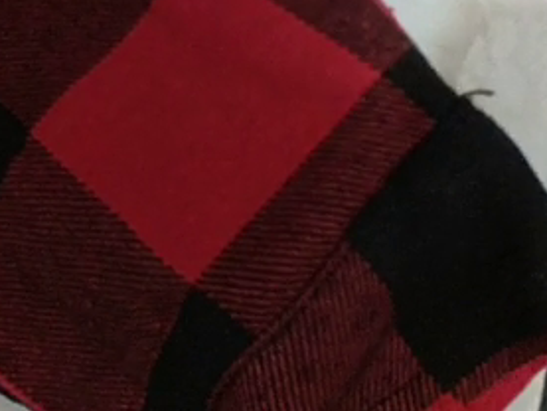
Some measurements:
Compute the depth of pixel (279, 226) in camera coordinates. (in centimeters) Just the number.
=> 9.8
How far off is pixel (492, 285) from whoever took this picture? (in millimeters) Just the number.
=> 94
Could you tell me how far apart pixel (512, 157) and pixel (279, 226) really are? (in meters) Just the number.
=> 0.036
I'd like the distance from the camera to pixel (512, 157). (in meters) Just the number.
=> 0.096
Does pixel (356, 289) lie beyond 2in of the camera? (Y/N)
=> Y.
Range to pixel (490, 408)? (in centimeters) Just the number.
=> 9.5
